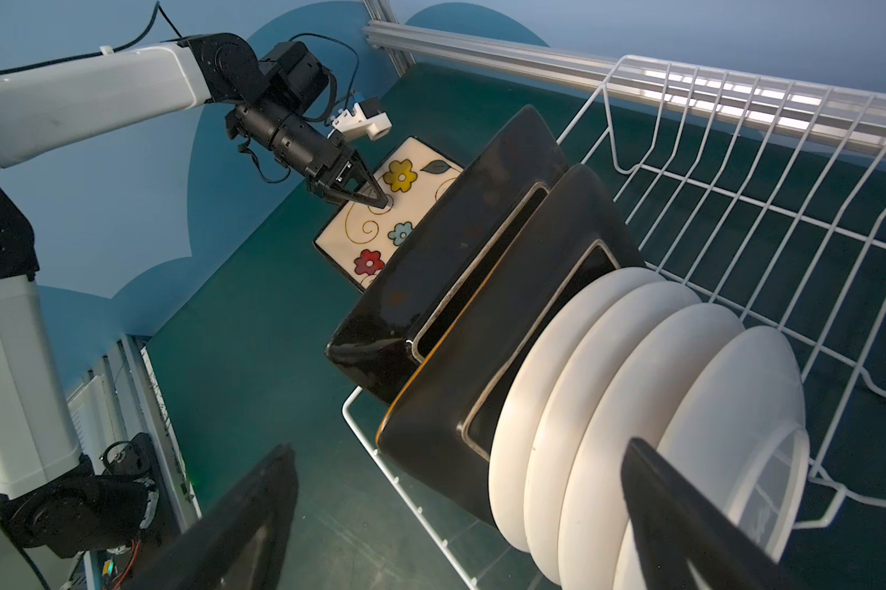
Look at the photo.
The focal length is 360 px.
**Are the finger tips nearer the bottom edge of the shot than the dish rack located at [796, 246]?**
yes

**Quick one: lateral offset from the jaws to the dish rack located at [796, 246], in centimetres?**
right by 32.7 centimetres

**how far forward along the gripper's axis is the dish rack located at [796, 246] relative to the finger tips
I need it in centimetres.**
approximately 25.3 centimetres

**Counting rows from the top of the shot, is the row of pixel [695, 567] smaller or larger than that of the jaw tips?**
larger

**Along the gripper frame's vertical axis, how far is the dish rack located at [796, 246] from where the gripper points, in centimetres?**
down by 5.8 centimetres

